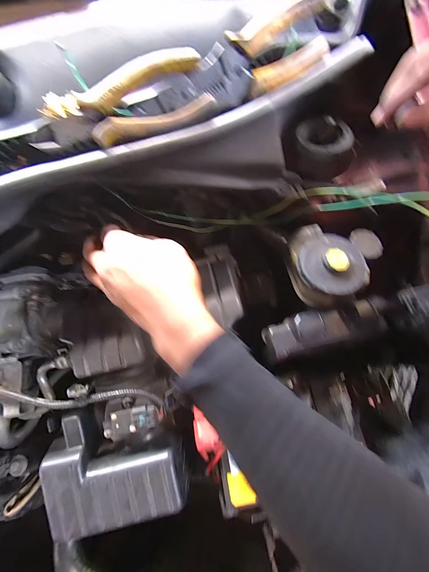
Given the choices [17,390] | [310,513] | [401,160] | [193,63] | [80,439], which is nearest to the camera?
[310,513]

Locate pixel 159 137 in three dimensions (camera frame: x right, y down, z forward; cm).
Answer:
(-4.8, -13.0, 21.3)

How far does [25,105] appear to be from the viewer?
0.230m

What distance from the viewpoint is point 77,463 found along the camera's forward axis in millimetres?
282

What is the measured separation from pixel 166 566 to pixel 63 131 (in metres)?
0.722

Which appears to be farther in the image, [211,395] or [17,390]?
[17,390]

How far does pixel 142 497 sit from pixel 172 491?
0.035 meters

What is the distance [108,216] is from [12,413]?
339mm

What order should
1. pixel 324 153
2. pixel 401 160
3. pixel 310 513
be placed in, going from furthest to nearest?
pixel 401 160 → pixel 324 153 → pixel 310 513

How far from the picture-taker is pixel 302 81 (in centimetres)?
25.2

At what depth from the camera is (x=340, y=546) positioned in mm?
122

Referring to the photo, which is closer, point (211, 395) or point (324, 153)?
point (211, 395)

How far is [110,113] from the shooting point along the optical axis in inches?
8.02

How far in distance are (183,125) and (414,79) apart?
0.209m

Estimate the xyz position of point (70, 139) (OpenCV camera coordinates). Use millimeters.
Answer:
(-119, -121, 201)

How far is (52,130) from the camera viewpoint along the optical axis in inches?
7.81

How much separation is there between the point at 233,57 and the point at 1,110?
221 mm

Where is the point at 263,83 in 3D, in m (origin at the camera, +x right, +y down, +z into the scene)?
(0.050, -0.206, 0.246)

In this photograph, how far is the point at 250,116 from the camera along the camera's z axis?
0.769ft

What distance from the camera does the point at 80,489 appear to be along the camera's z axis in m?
0.279

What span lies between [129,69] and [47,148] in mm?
93

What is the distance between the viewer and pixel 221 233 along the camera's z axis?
15.44 inches

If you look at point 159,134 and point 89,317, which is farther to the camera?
point 89,317
